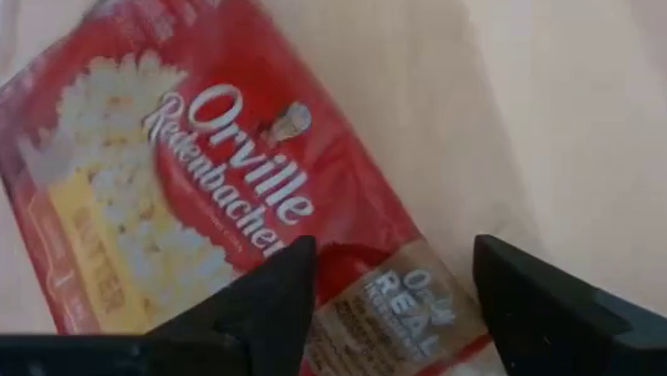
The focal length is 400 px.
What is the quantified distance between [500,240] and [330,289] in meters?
0.046

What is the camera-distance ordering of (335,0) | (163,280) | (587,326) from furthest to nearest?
1. (335,0)
2. (163,280)
3. (587,326)

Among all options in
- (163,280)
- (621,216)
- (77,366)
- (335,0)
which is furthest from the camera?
(335,0)

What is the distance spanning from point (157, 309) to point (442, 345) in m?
0.082

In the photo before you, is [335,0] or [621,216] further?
[335,0]

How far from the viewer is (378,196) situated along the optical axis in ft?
0.369

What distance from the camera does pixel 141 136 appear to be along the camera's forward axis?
0.437 ft

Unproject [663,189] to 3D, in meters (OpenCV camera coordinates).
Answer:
(0.087, 0.000, 0.100)

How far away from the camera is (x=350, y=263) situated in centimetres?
11.0

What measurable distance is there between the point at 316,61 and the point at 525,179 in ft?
0.255

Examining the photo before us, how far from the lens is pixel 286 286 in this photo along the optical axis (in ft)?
0.253

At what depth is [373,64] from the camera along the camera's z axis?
0.133m

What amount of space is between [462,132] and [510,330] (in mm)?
58

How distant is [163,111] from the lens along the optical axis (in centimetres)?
13.3

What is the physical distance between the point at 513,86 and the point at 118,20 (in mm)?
132

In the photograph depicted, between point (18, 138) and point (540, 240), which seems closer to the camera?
point (540, 240)

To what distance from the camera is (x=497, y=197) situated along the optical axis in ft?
0.363

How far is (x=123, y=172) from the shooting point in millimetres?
133

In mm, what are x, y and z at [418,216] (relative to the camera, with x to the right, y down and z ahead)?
(25, 8, 115)

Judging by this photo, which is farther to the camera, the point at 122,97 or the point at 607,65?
the point at 122,97

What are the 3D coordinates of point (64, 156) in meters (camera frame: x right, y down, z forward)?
(-0.089, -0.011, 0.137)

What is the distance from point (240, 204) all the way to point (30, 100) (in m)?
0.084

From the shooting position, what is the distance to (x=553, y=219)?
105 mm
